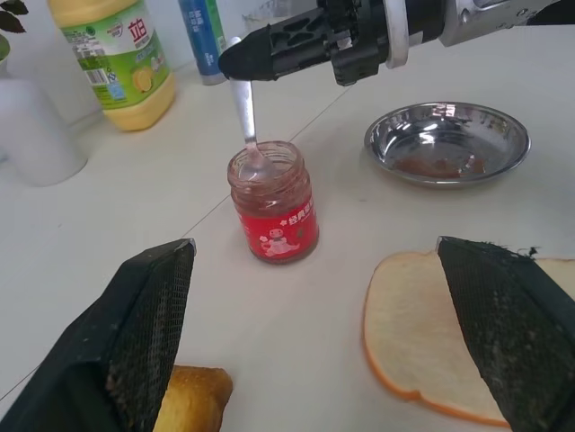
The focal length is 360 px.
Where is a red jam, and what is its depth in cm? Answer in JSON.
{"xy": [280, 232], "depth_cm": 24.6}
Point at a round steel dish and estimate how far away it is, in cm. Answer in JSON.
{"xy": [446, 141], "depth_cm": 34.9}
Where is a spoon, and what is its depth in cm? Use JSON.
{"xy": [244, 117], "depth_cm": 23.9}
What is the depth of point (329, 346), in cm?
21.7
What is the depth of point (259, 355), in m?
0.221
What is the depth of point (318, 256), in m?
0.272
